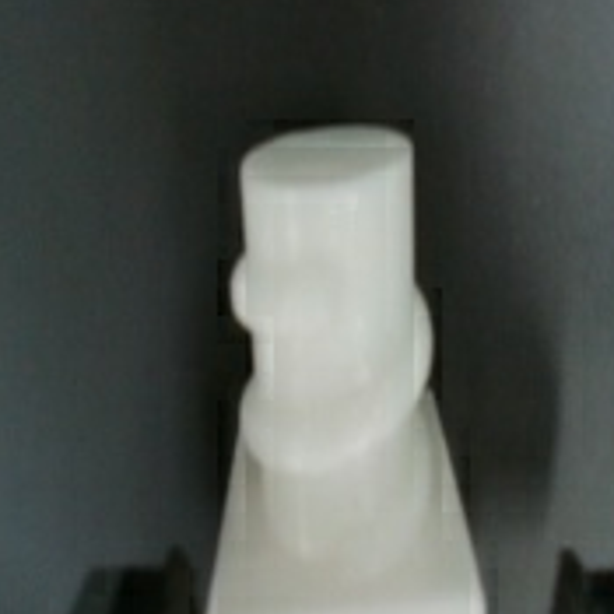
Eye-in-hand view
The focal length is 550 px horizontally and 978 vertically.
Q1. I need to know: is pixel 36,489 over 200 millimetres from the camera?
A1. No

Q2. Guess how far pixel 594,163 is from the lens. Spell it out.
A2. Eighty millimetres

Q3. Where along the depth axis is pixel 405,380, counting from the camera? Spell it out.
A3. Sixty millimetres

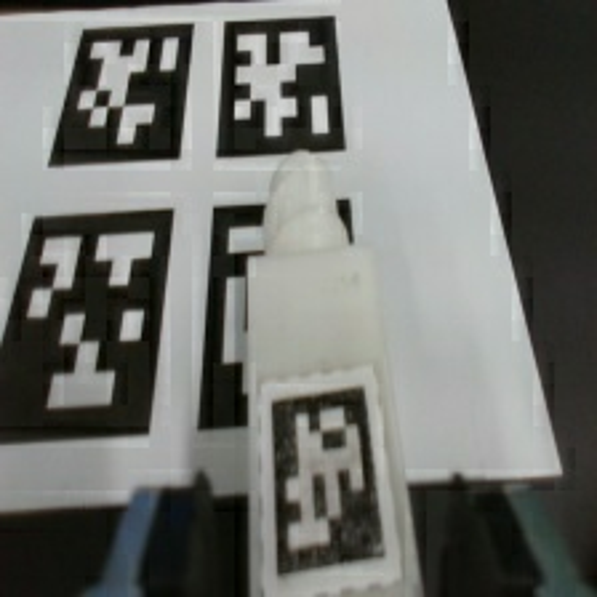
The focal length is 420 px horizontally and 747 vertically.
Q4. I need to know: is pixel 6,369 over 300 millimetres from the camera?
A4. No

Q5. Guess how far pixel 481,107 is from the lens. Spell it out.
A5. One hundred sixty-one millimetres

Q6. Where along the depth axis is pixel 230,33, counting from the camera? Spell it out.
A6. One hundred seventy-seven millimetres

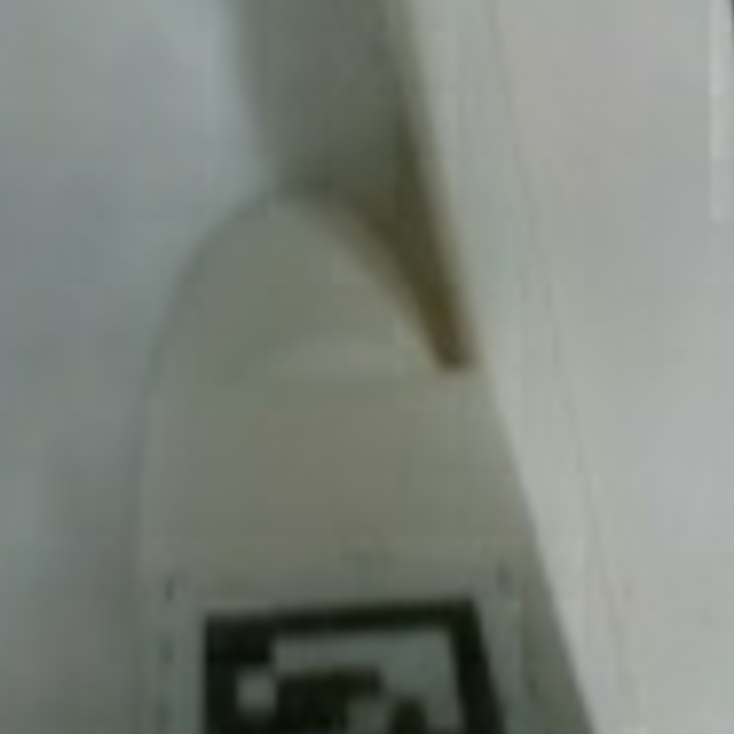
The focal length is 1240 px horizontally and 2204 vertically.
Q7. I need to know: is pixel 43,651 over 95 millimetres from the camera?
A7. Yes

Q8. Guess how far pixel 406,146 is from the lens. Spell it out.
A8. One hundred thirty-nine millimetres

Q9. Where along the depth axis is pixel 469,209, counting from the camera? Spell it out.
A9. One hundred fourteen millimetres

